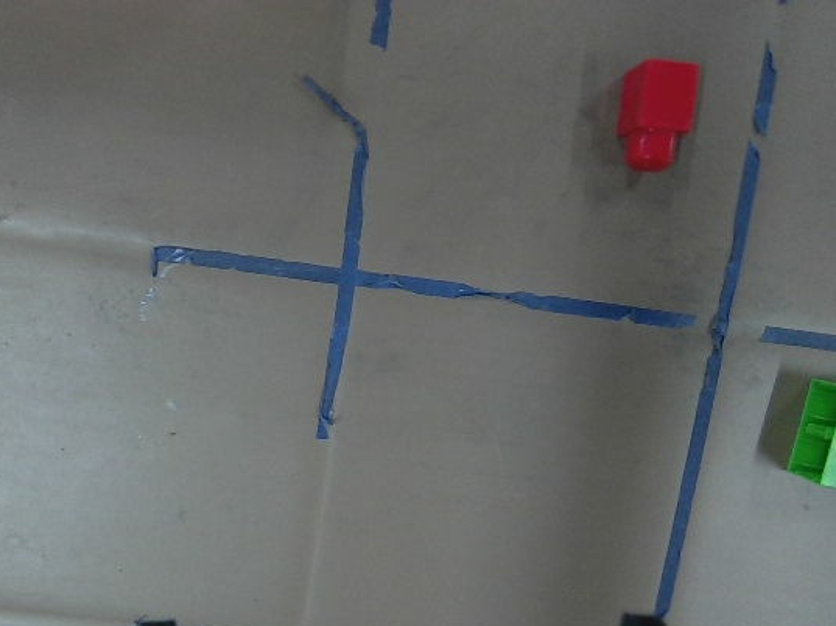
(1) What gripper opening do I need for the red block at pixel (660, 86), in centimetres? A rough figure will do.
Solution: 4 centimetres.
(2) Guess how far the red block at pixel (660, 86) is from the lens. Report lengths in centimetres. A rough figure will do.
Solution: 40 centimetres.
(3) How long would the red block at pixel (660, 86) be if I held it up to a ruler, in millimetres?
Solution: 58 millimetres.
